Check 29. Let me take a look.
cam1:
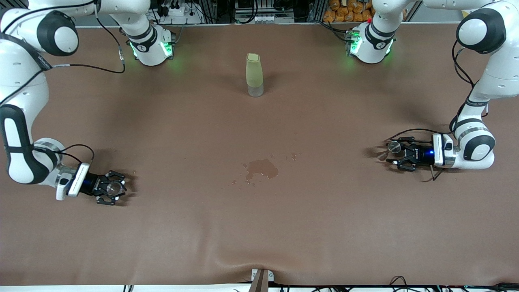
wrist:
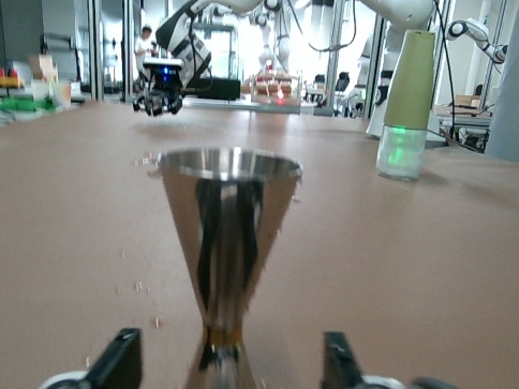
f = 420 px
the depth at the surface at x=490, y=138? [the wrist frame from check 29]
Approximately 194.6 cm
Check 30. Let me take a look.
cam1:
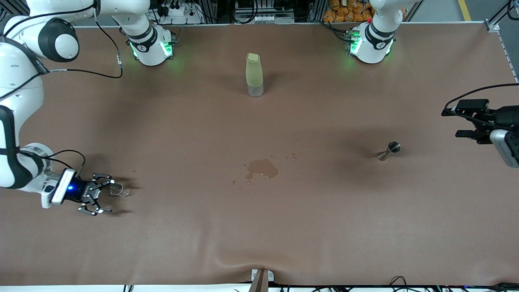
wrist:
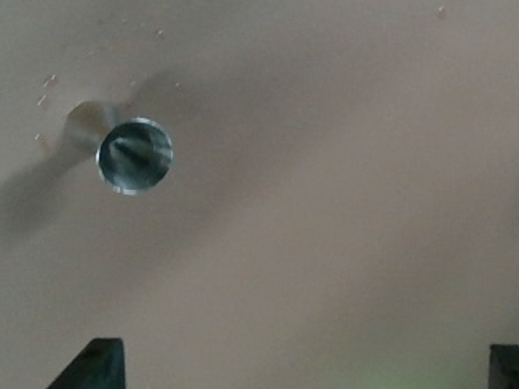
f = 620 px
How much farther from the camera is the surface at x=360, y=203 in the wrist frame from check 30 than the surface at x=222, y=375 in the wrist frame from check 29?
48.0 cm
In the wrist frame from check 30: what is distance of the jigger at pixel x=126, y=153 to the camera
Approximately 39.8 cm
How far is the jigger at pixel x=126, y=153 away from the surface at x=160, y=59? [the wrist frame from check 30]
Approximately 13.9 cm
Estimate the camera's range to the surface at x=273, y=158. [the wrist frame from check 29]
Approximately 14.2 cm
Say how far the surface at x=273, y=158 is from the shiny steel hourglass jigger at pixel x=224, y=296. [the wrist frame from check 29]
Approximately 4.9 cm
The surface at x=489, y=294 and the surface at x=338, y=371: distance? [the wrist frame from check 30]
Approximately 23.0 cm
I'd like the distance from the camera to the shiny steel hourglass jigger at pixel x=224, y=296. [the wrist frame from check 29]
Approximately 13.1 cm
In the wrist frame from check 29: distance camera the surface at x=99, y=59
Approximately 168.3 cm
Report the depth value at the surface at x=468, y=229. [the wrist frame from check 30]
Approximately 72.1 cm
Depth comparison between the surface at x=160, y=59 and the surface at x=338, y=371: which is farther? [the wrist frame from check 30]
The surface at x=338, y=371
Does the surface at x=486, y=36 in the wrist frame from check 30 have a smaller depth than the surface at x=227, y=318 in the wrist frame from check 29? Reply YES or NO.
NO
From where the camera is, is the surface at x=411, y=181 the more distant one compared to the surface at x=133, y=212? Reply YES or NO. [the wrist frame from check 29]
YES
